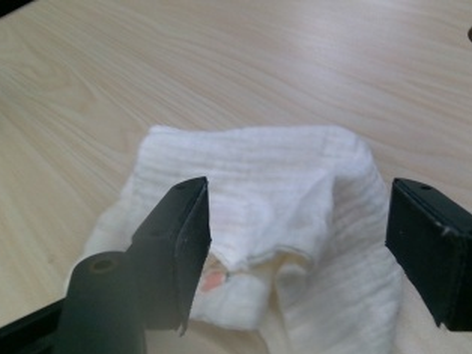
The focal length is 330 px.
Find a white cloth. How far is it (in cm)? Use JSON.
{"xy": [341, 273], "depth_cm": 18.1}
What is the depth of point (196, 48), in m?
0.33
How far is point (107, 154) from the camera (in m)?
0.26
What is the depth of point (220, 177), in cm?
20.2
